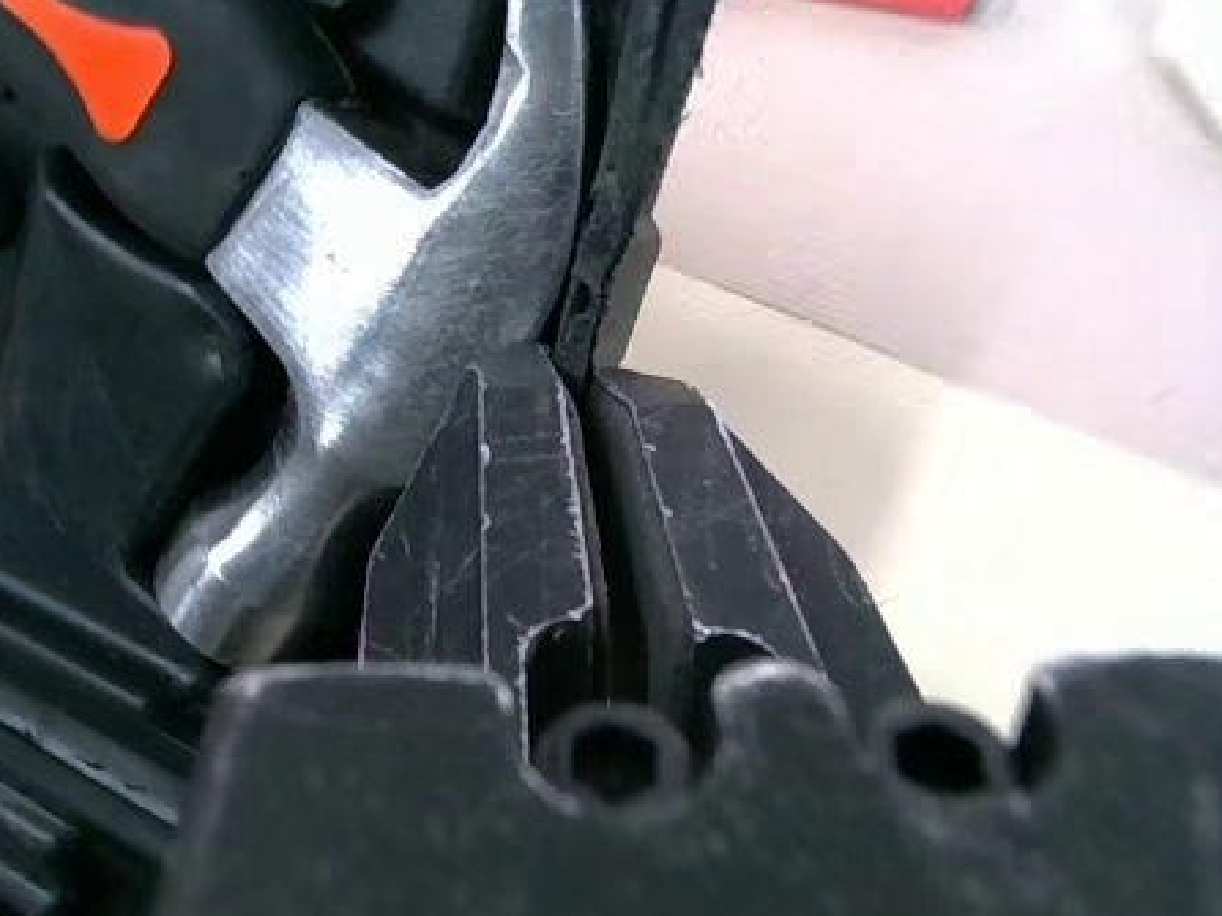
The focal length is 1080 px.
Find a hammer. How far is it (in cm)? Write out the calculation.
Location: (397, 283)
Opposite edges: (284, 144), (553, 297)
Apparent size = sqrt((553 - 284)^2 + (297 - 144)^2) = 309 px
True size: about 3.0 cm
Depth = focal length * true size / apparent size = 1080 * 3.0 / 309 = 10.5 cm
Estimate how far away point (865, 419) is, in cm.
23.5
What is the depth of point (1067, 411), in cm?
24.0
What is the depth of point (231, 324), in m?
0.114
